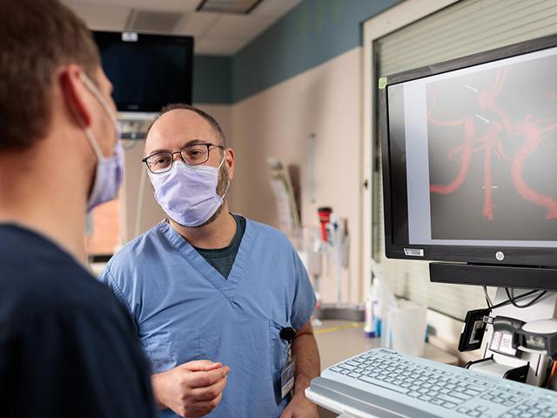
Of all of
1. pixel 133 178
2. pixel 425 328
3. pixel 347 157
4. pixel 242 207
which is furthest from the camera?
pixel 242 207

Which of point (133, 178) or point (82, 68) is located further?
point (133, 178)

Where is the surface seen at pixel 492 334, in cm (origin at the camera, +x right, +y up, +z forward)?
(42, -24, 112)

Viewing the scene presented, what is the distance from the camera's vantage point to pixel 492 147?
3.61ft

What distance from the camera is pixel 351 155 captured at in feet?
8.27

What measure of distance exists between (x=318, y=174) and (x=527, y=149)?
1837 mm

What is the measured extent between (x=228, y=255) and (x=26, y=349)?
2.98ft

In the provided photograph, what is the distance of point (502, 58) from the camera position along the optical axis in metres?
1.08

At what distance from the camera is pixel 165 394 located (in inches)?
46.8

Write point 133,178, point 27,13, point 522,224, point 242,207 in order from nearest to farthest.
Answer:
point 27,13 < point 522,224 < point 133,178 < point 242,207

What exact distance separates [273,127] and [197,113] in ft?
6.90

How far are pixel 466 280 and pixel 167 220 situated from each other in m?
0.74

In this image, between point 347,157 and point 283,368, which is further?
point 347,157

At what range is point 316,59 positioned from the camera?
9.50ft

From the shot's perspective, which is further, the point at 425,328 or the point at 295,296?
the point at 425,328

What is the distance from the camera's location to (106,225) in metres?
5.88

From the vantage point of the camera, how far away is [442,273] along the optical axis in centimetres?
119

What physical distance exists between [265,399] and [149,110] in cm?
212

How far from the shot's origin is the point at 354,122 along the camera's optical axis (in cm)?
249

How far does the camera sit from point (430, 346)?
1.88 m

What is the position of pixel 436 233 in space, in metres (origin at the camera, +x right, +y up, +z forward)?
(0.33, -0.05, 1.19)

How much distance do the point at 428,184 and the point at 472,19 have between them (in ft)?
2.73

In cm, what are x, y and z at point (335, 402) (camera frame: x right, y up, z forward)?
(10, -35, 104)
